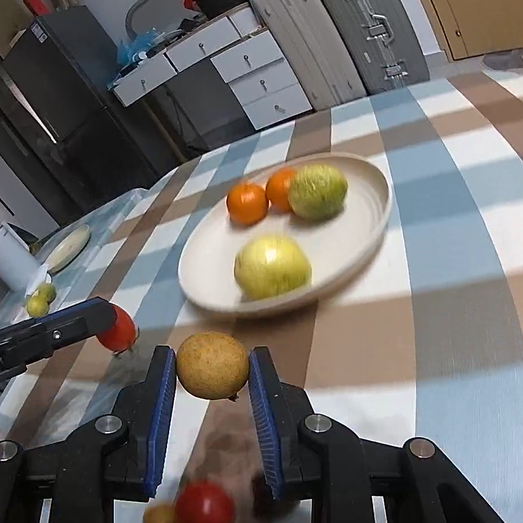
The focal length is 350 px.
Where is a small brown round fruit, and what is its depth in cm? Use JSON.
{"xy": [213, 365], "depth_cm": 11.5}
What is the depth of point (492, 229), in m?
0.185
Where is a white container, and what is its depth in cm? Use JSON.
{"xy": [11, 256], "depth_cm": 110.4}
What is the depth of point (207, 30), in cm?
161.3
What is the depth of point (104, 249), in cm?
58.2
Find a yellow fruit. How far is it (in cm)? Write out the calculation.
Pixel: (272, 266)
Edge pixels: (235, 278), (304, 253)
Apparent span = sqrt((304 - 235)^2 + (278 - 253)^2) = 73 px
Actual span: about 5.1 cm
Depth = focal length * actual span / apparent span = 350 * 5.1 / 73 = 24.5 cm
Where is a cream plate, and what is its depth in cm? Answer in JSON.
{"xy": [370, 200], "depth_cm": 27.6}
